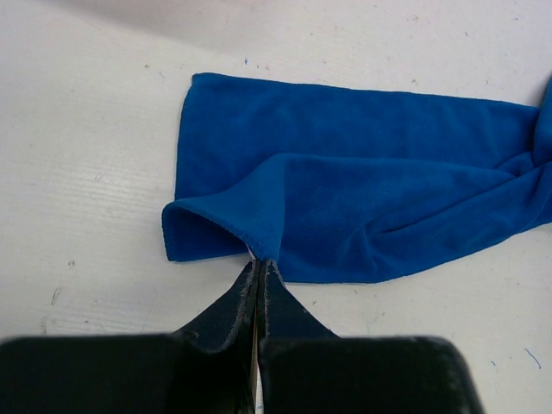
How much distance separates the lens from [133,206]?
0.239 metres

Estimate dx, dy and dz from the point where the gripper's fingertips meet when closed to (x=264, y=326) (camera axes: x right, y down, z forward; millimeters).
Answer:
(4, 4, -68)

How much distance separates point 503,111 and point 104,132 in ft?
1.180

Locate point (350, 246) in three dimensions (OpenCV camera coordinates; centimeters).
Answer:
(5.4, 2.9, 26.5)

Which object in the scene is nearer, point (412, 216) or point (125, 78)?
point (125, 78)

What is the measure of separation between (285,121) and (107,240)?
6.29 inches

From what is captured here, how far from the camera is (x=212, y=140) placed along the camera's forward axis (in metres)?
0.255

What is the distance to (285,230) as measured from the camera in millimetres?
251

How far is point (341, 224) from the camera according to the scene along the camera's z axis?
0.261 metres

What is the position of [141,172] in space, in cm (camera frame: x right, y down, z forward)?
(-10.1, -2.7, 24.3)

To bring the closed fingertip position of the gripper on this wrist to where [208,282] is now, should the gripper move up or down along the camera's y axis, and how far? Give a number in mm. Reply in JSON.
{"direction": "down", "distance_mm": 28}

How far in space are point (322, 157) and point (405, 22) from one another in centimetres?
17.3

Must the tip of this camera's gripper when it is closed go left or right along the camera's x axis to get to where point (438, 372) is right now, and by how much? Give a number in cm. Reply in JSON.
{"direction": "right", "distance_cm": 2.3}

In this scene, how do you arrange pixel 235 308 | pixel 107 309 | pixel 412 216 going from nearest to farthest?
pixel 235 308
pixel 107 309
pixel 412 216

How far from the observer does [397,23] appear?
0.319 meters

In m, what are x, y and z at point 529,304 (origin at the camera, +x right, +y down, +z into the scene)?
(0.231, 0.089, 0.309)

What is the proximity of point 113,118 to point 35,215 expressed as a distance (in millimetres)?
85

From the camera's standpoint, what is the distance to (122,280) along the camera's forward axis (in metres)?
0.230

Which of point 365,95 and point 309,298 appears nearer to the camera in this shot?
point 309,298

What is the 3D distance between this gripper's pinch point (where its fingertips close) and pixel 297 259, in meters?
0.111

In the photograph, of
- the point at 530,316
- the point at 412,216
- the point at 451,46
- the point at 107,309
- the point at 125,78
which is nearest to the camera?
the point at 107,309

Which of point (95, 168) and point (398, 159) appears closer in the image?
point (95, 168)

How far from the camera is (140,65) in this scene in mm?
254

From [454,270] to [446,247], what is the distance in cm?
2.3

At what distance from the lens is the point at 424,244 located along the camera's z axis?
284 millimetres

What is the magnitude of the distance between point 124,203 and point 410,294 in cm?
23.6

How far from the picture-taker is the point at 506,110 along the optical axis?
1.079ft
